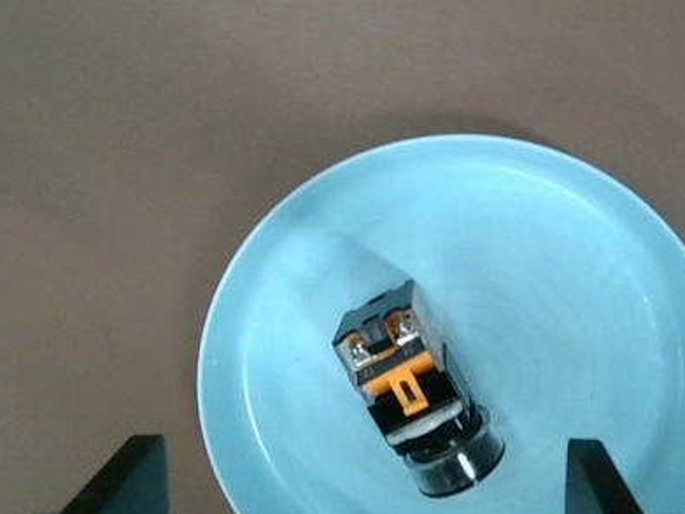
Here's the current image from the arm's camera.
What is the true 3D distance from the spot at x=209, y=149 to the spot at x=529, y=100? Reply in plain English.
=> It comes to 11.7 cm.
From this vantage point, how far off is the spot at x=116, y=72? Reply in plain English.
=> Somewhere near 25.0 cm.
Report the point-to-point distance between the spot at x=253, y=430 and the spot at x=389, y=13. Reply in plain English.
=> They're about 16.2 cm apart.
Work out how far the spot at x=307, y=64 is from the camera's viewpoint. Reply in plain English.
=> It's 24.0 cm away.
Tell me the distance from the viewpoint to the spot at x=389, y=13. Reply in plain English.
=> Its depth is about 23.2 cm.
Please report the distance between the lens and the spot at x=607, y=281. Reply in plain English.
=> The spot at x=607, y=281 sits about 23.4 cm away.
